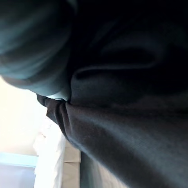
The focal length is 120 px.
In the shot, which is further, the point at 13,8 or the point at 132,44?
the point at 132,44

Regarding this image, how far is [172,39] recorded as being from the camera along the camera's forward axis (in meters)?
0.075

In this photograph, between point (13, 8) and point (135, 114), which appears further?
point (135, 114)

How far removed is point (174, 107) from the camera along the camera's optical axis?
72mm

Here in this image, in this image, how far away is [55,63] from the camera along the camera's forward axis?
0.254 ft

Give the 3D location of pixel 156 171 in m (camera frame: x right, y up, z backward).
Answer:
(0.032, -0.040, -0.064)

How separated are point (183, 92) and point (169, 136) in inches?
0.99

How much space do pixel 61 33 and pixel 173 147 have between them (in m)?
0.082

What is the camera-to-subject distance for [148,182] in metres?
0.067

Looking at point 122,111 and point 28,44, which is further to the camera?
point 122,111

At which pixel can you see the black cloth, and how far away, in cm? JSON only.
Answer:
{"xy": [137, 117], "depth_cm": 7.6}

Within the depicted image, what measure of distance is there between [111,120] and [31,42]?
0.065 m

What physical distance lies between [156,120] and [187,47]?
4.5 centimetres

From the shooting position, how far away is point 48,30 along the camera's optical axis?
0.060m

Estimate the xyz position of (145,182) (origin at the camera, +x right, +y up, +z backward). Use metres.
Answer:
(0.028, -0.049, -0.068)

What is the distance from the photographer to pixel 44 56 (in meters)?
0.069

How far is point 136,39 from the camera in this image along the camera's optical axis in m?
0.078

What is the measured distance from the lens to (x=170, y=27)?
0.243 feet
